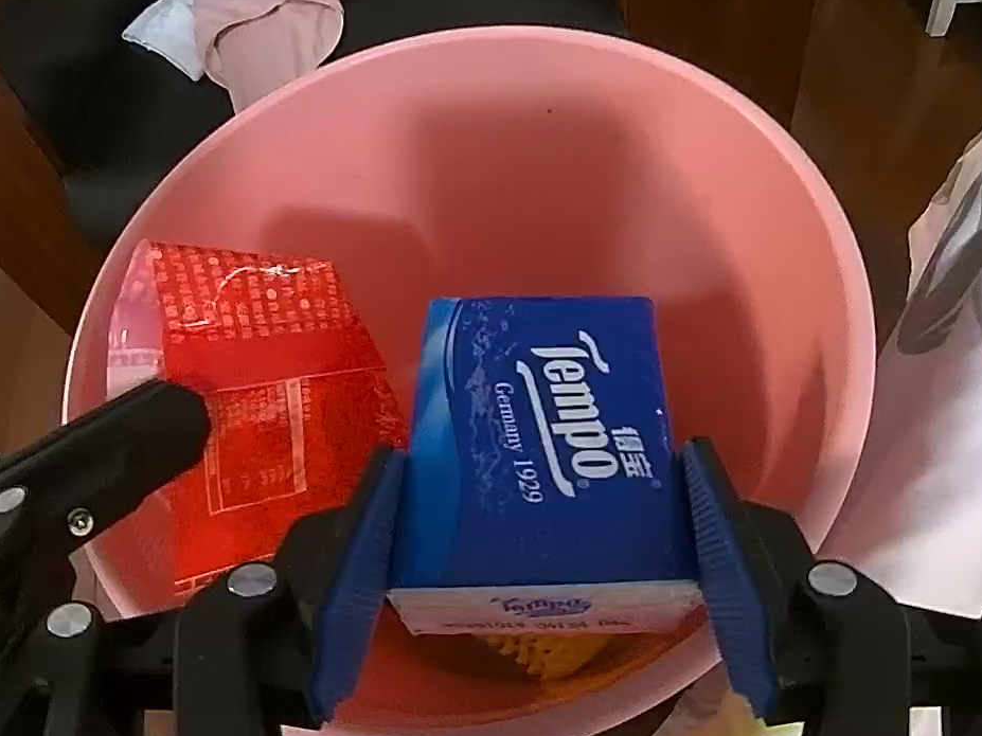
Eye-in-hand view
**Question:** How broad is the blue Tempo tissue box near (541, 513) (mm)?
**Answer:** Approximately 50 millimetres.

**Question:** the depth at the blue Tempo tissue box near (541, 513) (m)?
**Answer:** The depth is 0.109 metres.

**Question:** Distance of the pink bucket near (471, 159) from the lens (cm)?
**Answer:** The pink bucket near (471, 159) sits about 25.9 centimetres away.

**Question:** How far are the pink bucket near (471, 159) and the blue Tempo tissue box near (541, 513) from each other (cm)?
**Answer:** That's roughly 17.7 centimetres.

